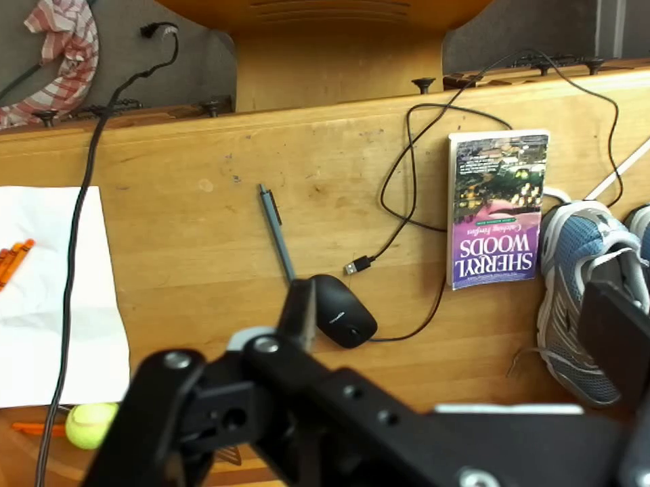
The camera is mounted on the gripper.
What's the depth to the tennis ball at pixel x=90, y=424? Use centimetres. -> 61.3
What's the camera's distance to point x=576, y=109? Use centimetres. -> 52.4
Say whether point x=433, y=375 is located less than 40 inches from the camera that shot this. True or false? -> True.
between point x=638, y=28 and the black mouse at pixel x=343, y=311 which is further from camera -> point x=638, y=28
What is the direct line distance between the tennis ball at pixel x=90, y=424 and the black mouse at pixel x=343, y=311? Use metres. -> 0.335
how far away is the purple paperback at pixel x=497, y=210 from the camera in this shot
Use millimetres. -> 525
